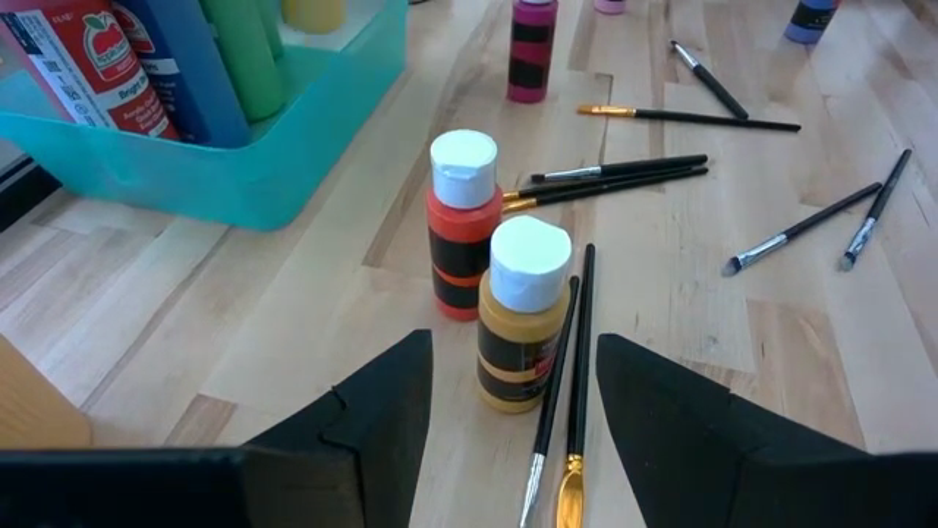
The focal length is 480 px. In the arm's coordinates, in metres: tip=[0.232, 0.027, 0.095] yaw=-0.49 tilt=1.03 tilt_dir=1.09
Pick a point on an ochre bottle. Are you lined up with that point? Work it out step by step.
Ochre bottle: pixel (522, 291)
Where the gripper would land if lowered vertically: (500, 491)
Error right in the image ≈ 0.006 m
Error up in the image ≈ 0.042 m
Image right, in the arm's axes = (cos(yaw), sin(yaw)) = (cos(-0.49), sin(-0.49)) = (0.882, -0.471)
Image up, in the arm's axes = (-sin(yaw), cos(yaw)) = (0.471, 0.882)
Move = error right × image right + error up × image up = 0.006 × (0.882, -0.471) + 0.042 × (0.471, 0.882) = (0.025, 0.034) m
New position = tip + move = (0.232, 0.027) + (0.025, 0.034) = (0.257, 0.061) m
Length of the move = √(0.025² + 0.034²) = 0.042 m
Lined up (within 0.02 m)? 0.042 ≥ 0.02, so no
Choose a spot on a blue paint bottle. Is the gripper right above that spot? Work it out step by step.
Blue paint bottle: pixel (167, 30)
Where the gripper would land if lowered vertically: (500, 491)
Error right in the image ≈ -0.192 m
Error up in the image ≈ 0.228 m
Image right, in the arm's axes = (cos(yaw), sin(yaw)) = (cos(-0.49), sin(-0.49)) = (0.882, -0.471)
Image up, in the arm's axes = (-sin(yaw), cos(yaw)) = (0.471, 0.882)
Move = error right × image right + error up × image up = -0.192 × (0.882, -0.471) + 0.228 × (0.471, 0.882) = (-0.062, 0.292) m
New position = tip + move = (0.232, 0.027) + (-0.062, 0.292) = (0.170, 0.319) m
Length of the move = √((-0.062)² + 0.292²) = 0.299 m
Lined up (within 0.02 m)? 0.299 ≥ 0.02, so no
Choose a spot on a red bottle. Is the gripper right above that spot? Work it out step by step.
Red bottle: pixel (63, 31)
Where the gripper would land if lowered vertically: (500, 491)
Error right in the image ≈ -0.217 m
Error up in the image ≈ 0.187 m
Image right, in the arm's axes = (cos(yaw), sin(yaw)) = (cos(-0.49), sin(-0.49)) = (0.882, -0.471)
Image up, in the arm's axes = (-sin(yaw), cos(yaw)) = (0.471, 0.882)
Move = error right × image right + error up × image up = -0.217 × (0.882, -0.471) + 0.187 × (0.471, 0.882) = (-0.103, 0.267) m
New position = tip + move = (0.232, 0.027) + (-0.103, 0.267) = (0.129, 0.294) m
Length of the move = √((-0.103)² + 0.267²) = 0.286 m
Lined up (within 0.02 m)? 0.286 ≥ 0.02, so no
